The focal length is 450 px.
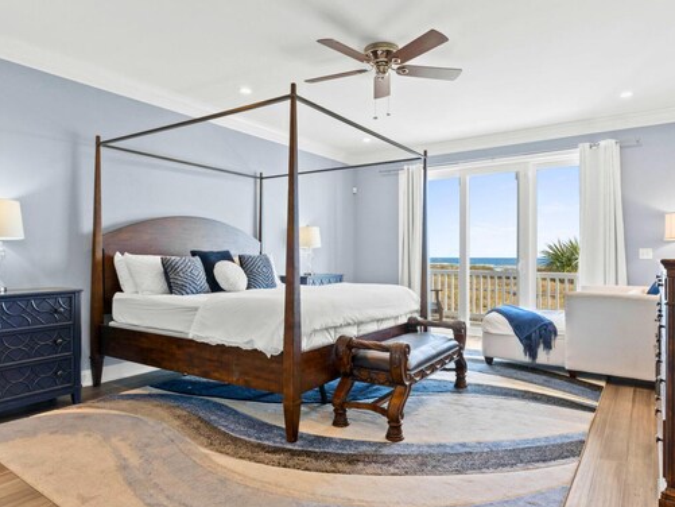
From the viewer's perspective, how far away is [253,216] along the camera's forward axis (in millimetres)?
5564

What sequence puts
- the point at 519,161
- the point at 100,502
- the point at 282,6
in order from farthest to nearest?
the point at 519,161 > the point at 282,6 > the point at 100,502

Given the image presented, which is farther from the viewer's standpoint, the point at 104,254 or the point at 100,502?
the point at 104,254

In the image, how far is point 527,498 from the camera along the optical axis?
2.02 meters

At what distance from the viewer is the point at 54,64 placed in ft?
12.1

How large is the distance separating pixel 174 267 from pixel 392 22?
2646 mm

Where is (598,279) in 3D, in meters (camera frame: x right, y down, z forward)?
(3.05, 0.31, 5.19)

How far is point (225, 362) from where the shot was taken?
296 centimetres

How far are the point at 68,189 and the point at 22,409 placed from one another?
1763 millimetres

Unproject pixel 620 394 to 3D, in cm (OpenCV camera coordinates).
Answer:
(227, 113, 356)

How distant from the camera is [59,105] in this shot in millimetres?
3757

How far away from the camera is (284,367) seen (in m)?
2.63

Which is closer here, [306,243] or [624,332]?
[624,332]

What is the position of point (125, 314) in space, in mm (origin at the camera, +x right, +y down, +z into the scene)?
(-1752, 508, 3726)

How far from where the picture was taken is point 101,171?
4.03 m

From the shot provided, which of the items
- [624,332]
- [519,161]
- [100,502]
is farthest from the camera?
[519,161]

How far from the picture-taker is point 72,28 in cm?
324

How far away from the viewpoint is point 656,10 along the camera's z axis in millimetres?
2953

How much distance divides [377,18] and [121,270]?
292cm

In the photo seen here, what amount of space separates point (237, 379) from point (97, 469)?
889 millimetres

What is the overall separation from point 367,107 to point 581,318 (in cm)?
301

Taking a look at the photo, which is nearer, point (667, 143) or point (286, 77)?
point (286, 77)

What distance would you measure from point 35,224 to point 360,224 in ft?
15.1
